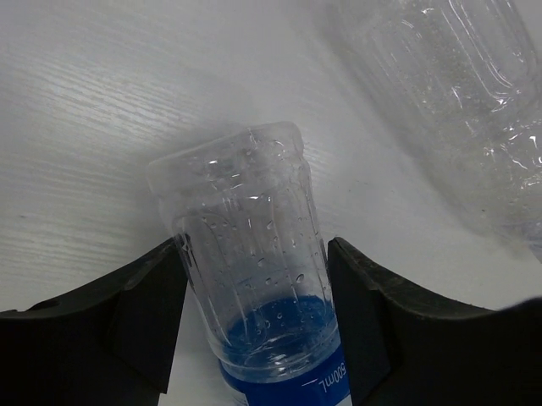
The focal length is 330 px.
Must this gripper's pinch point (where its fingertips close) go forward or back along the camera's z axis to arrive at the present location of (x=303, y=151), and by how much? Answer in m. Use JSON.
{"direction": "forward", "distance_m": 0.027}

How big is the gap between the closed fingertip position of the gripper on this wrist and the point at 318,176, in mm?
56

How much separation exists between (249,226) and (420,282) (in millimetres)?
132

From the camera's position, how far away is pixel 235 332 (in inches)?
5.68

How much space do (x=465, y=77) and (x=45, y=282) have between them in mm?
256

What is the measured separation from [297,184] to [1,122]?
5.17 inches

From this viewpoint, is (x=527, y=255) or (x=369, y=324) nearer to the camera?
(x=369, y=324)

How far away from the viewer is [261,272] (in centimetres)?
14.7

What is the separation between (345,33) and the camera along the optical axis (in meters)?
0.17

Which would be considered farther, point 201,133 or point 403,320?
point 201,133

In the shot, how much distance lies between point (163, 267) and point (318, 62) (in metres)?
0.13

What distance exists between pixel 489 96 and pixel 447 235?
0.09 metres

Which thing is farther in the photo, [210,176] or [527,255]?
[527,255]

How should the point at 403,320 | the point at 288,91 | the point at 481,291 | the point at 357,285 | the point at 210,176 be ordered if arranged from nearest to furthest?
the point at 403,320
the point at 357,285
the point at 210,176
the point at 288,91
the point at 481,291

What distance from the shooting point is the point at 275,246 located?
0.15 meters

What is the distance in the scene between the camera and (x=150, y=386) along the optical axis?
0.09 meters

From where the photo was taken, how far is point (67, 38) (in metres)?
0.14

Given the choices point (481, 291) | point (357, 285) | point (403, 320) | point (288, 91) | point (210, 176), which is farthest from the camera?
point (481, 291)

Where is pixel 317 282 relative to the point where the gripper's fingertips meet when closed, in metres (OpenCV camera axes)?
(0.026, 0.018, 0.005)

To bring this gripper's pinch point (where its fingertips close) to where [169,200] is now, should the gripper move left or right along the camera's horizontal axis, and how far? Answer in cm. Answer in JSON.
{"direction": "left", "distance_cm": 4.0}

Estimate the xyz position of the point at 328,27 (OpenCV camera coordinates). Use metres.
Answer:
(0.029, -0.094, 0.172)

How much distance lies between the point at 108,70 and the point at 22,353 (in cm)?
13.4

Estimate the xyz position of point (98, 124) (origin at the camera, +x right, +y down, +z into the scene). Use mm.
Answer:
(-80, -38, 150)

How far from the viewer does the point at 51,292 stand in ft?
0.51

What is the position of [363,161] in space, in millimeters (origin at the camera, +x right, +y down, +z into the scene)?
(52, -26, 190)

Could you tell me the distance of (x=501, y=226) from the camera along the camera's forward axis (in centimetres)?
22.6

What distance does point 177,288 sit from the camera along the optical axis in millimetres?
124
